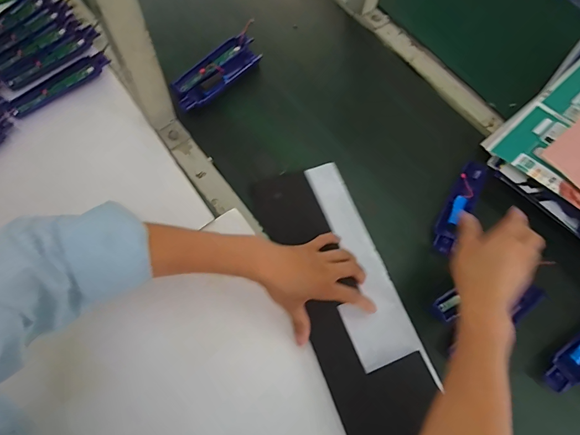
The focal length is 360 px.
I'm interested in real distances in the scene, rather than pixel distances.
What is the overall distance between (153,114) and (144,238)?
0.24 m

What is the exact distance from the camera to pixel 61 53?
57.4cm

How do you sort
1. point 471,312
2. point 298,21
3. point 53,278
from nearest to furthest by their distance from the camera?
1. point 53,278
2. point 471,312
3. point 298,21

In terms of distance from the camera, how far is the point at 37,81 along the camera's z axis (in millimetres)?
551

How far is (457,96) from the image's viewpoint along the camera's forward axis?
644 millimetres

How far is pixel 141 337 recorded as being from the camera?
19.17 inches

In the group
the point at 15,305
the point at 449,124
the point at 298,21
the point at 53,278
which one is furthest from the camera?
the point at 298,21

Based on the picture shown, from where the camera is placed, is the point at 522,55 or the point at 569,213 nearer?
the point at 569,213

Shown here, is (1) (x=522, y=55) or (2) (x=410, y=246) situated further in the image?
(1) (x=522, y=55)

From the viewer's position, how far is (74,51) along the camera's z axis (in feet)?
1.90

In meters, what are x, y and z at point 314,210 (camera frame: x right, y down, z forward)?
(0.036, -0.010, 0.547)

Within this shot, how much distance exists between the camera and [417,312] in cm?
49.9

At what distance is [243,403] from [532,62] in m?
1.04

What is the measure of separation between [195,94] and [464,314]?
1.621ft

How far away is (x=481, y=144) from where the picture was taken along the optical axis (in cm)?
60.9

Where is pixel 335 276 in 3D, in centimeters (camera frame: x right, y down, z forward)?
(5.7, 7.5, 45.5)

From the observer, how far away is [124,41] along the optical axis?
1.316 ft

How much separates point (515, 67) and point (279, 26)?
0.64 m

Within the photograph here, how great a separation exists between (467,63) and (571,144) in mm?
524

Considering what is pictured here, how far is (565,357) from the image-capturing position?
0.48m

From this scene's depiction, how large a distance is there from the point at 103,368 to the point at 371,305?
0.36m

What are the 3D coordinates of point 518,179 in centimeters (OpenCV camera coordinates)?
(33.8, -5.6, 54.1)
